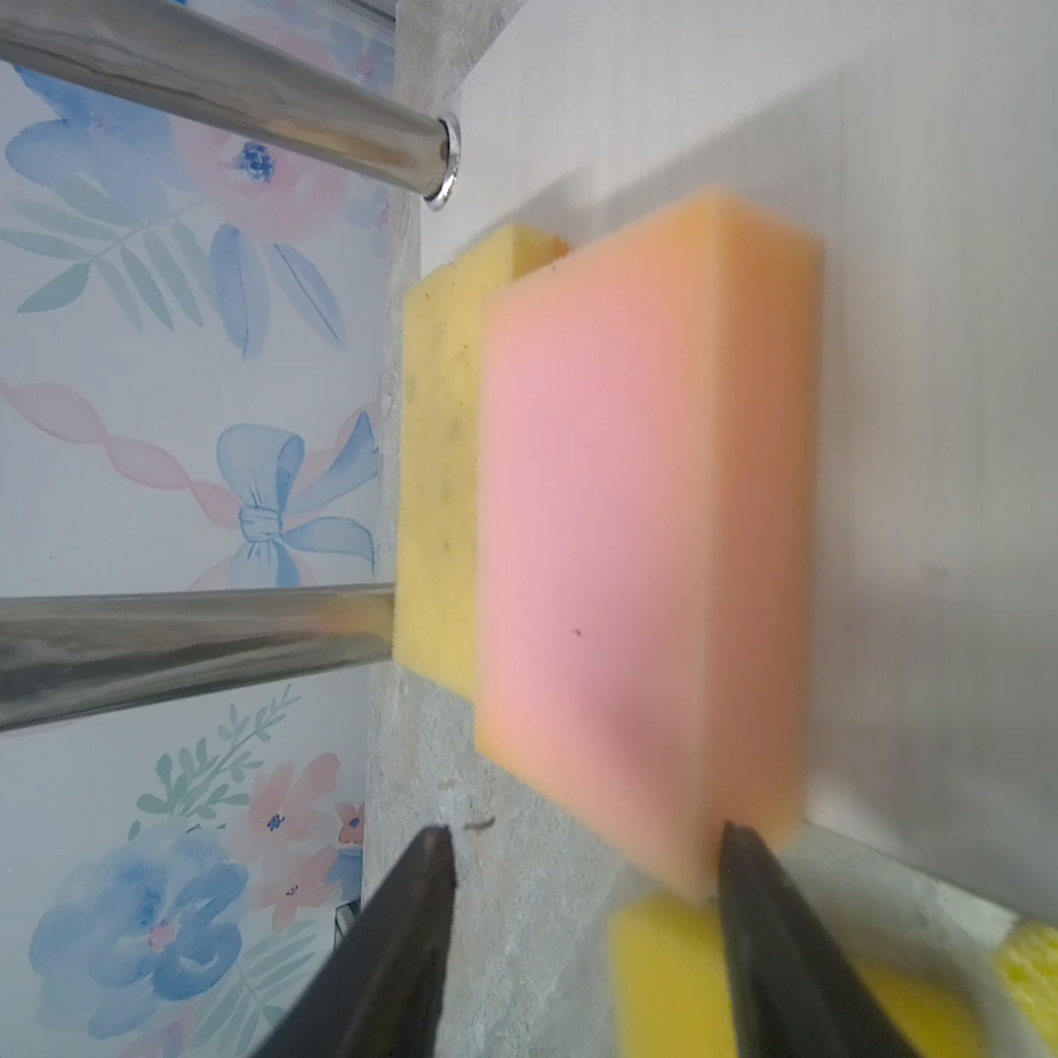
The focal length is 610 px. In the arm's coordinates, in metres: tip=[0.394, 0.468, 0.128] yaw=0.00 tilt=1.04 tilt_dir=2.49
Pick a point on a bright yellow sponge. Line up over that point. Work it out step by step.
Bright yellow sponge: at (670, 969)
Where the gripper would land: (641, 839)
Gap right in the image ≈ -0.068 m, after correcting for the viewing angle (in raw pixels, the point is right of the landing spot)
Gap up in the image ≈ -0.076 m
Image right, in the arm's axes = (cos(yaw), sin(yaw)) = (cos(0.00), sin(0.00)) = (1.000, 0.000)
Image up, in the arm's axes = (-sin(yaw), cos(yaw)) = (0.000, 1.000)
Move = gap right * image right + gap up * image up = -0.068 * (1.000, 0.000) + (-0.076) * (0.000, 1.000) = (-0.068, -0.076) m
Target = tip + move = (0.394, 0.468) + (-0.068, -0.076) = (0.326, 0.392) m
Distance to move = sqrt((-0.068)^2 + (-0.076)^2) = 0.102 m
Already lined up (within 0.02 m)? 0.102 >= 0.02, so no
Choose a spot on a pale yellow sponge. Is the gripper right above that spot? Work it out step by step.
Pale yellow sponge: at (441, 307)
Where the gripper would land: (641, 839)
Gap right in the image ≈ -0.084 m
Gap up in the image ≈ 0.114 m
Image right, in the arm's axes = (cos(yaw), sin(yaw)) = (cos(0.00), sin(0.00)) = (1.000, 0.000)
Image up, in the arm's axes = (-sin(yaw), cos(yaw)) = (0.000, 1.000)
Move = gap right * image right + gap up * image up = -0.084 * (1.000, 0.000) + 0.114 * (0.000, 1.000) = (-0.084, 0.114) m
Target = tip + move = (0.394, 0.468) + (-0.084, 0.114) = (0.310, 0.582) m
Distance to move = sqrt((-0.084)^2 + 0.114^2) = 0.142 m
Lined up (within 0.02 m)? 0.142 >= 0.02, so no
